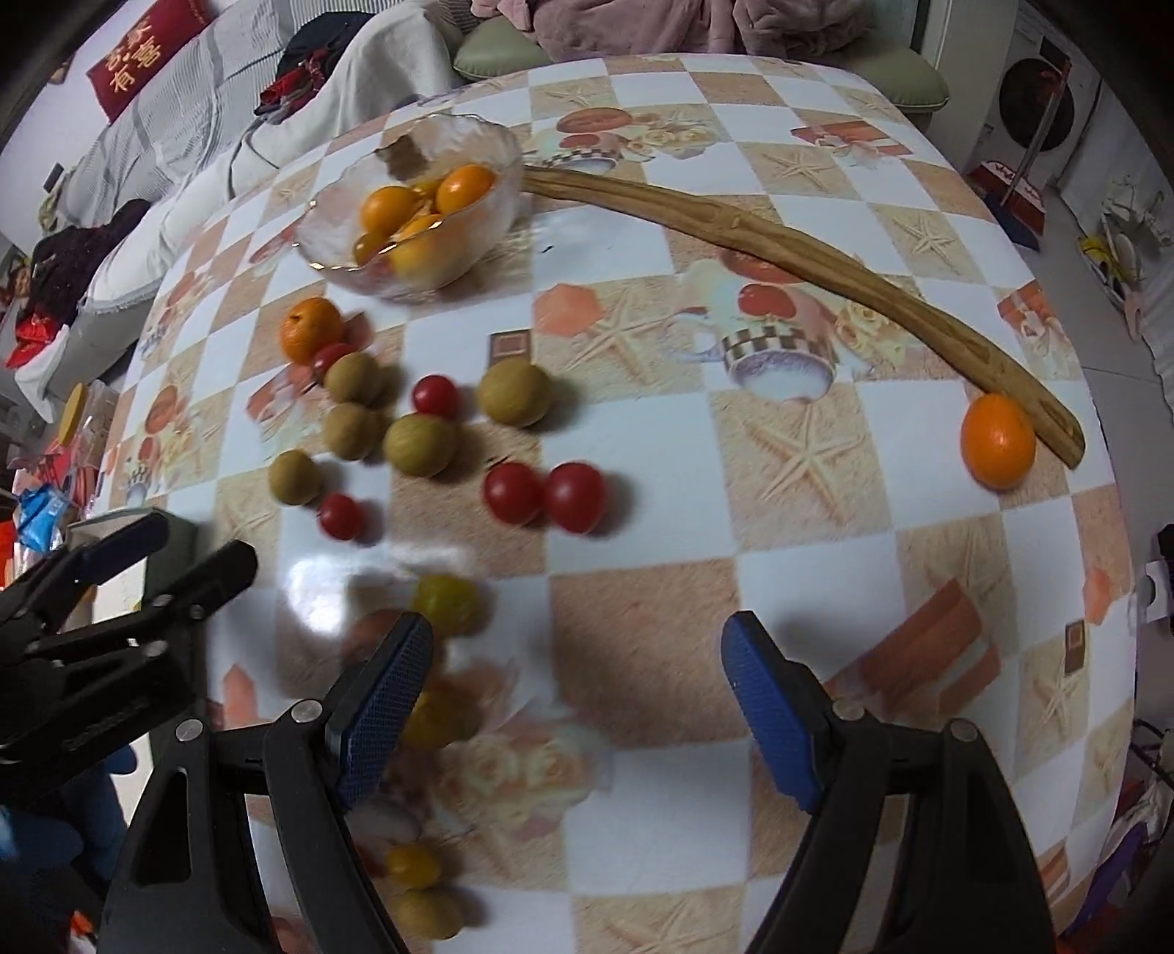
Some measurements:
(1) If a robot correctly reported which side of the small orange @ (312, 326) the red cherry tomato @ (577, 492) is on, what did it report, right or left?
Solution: Right
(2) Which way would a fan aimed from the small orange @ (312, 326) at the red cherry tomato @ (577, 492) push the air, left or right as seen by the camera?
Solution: Right
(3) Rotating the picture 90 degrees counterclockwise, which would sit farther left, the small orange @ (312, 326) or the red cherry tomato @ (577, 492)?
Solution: The small orange
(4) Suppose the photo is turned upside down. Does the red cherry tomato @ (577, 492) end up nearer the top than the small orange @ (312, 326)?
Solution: Yes
